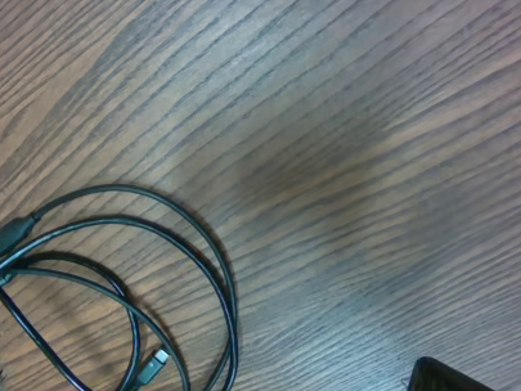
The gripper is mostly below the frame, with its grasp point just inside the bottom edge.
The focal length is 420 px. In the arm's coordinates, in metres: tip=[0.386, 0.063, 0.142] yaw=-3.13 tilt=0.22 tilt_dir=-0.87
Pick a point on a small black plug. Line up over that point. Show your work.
Small black plug: at (3, 239)
Where the gripper would land: (245, 218)
Gap right in the picture ≈ -0.155 m
Gap up in the picture ≈ -0.021 m
Picture right, in the arm's axes = (cos(yaw), sin(yaw)) = (cos(-3.13), sin(-3.13)) = (-1.000, -0.012)
Picture up, in the arm's axes = (-sin(yaw), cos(yaw)) = (0.012, -1.000)
Move = gap right · picture right + gap up · picture up = -0.155 · (-1.000, -0.012) + (-0.021) · (0.012, -1.000) = (0.155, 0.023) m
Goal = tip + move = (0.386, 0.063) + (0.155, 0.023) = (0.541, 0.086) m
Distance to move = √(0.155² + 0.023²) = 0.157 m
Lined up before moving (within 0.02 m)? 0.157 ≥ 0.02, so no
